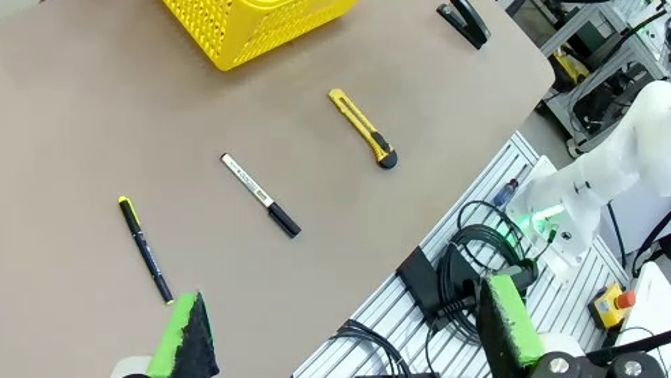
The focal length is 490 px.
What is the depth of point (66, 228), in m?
0.502
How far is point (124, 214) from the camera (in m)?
0.537
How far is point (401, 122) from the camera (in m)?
0.775
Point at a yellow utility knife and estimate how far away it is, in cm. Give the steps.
Position in the image: (385, 154)
Edge pixels: (337, 89), (394, 167)
Apparent span = √((394 - 337)² + (167 - 89)²) = 97 px
Real span ≈ 14.5 cm
Distance from the camera = focal length · real span / apparent span = 490 · 14.5 / 97 = 73.2 cm
